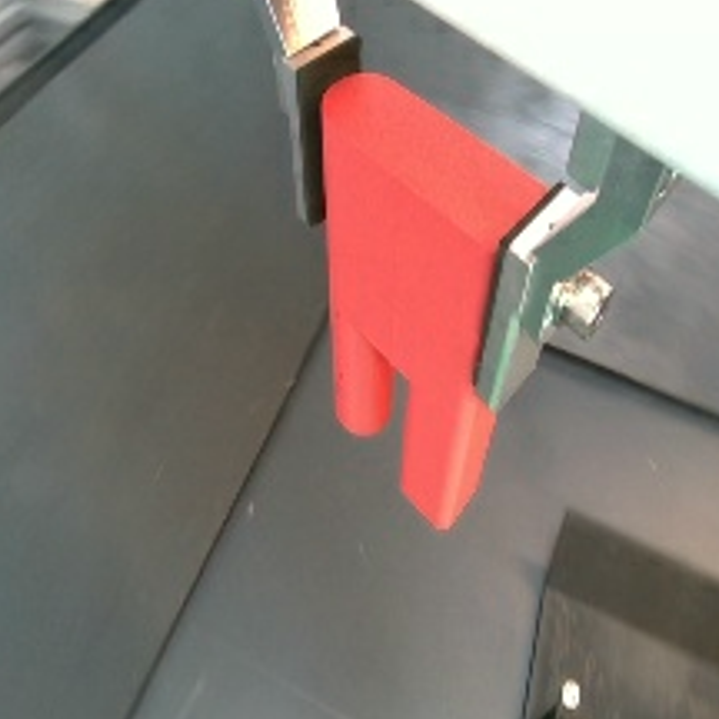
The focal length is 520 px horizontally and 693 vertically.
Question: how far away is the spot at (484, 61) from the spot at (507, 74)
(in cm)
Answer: Approx. 2.0 centimetres

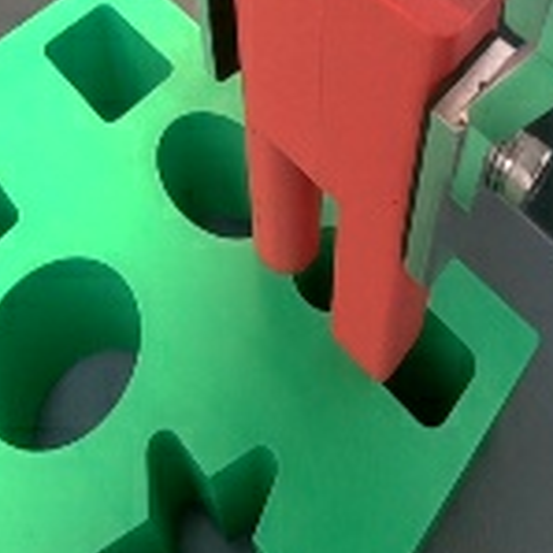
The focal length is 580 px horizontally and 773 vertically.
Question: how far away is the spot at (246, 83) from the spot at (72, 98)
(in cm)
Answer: Approx. 11.8 centimetres

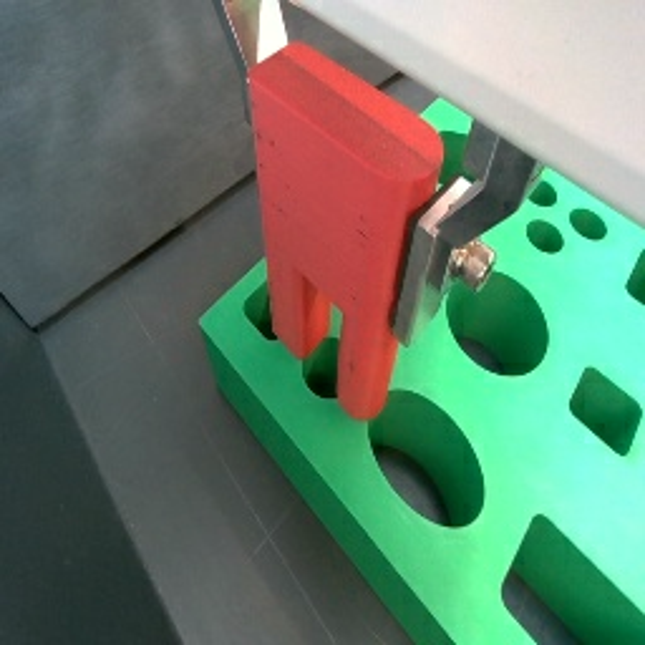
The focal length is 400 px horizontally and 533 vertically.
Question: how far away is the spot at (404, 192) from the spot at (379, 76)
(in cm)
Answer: Approx. 32.6 centimetres

